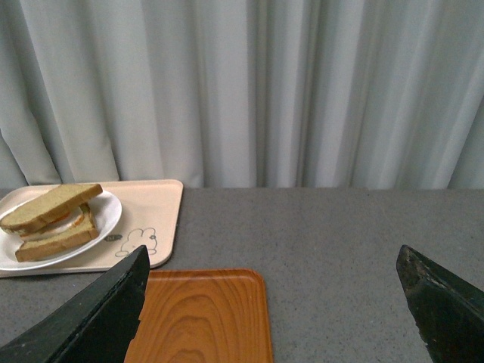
how much left or right till im lined up with the orange tray at pixel [200, 318] Left 63 mm
If the gripper moves 120 mm in the direction it points, is it still short of the orange tray at pixel [200, 318], or not? Yes
To point my fingers straight at the orange tray at pixel [200, 318], up or down in my image? Down
